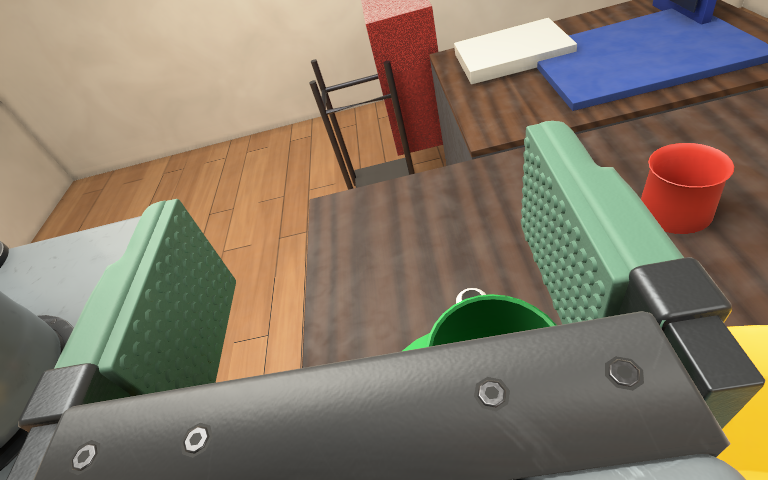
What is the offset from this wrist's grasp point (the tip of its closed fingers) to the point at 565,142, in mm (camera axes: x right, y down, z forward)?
(50, -15, -27)

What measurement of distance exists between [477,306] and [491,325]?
0.013 metres

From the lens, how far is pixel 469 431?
5.8cm

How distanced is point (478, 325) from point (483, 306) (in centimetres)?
1.2

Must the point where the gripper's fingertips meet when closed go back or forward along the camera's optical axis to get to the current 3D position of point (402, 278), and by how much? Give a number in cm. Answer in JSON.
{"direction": "forward", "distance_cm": 51.3}

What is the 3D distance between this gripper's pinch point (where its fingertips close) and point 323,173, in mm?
2122

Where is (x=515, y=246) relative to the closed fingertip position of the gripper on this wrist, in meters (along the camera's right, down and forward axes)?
(0.198, 0.017, 0.507)

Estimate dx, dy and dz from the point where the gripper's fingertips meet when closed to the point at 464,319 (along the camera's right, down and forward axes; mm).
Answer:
(30, 31, -5)

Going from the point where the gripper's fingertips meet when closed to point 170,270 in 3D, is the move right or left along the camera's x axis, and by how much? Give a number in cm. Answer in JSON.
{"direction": "left", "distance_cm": 4.7}

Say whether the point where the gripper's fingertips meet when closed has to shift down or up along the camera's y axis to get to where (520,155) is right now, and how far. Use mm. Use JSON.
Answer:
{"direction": "up", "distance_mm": 142}

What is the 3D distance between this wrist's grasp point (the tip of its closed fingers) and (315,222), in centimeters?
65.8

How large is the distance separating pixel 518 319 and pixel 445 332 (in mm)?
21

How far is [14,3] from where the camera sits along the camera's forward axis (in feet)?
6.839

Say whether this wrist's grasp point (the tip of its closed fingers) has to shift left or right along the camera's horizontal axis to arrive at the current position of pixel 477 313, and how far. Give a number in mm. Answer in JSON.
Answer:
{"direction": "right", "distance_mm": 33}

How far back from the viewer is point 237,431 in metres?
0.064

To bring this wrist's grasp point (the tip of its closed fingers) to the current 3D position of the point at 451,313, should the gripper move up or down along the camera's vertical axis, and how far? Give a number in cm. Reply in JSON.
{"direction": "down", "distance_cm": 2.8}

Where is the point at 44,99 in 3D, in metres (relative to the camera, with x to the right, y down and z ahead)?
(-1.862, -0.771, 2.410)

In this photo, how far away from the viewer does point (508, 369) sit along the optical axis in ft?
0.205

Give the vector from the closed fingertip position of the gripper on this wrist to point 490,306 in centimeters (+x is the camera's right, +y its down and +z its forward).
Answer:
(3.6, 2.7, -0.8)

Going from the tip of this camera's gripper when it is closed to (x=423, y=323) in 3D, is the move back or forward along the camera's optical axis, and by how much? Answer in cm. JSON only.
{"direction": "forward", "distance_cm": 45.1}
